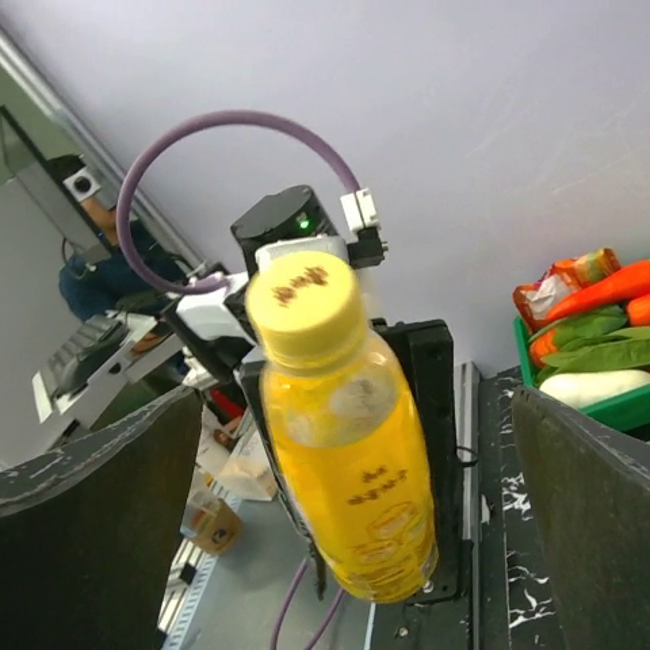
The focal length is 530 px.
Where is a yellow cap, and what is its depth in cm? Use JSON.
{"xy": [304, 304], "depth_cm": 13.8}
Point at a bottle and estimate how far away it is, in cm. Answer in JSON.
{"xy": [340, 412], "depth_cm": 15.7}
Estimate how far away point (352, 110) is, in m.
0.701
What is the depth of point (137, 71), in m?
0.718
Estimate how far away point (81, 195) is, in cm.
77.9
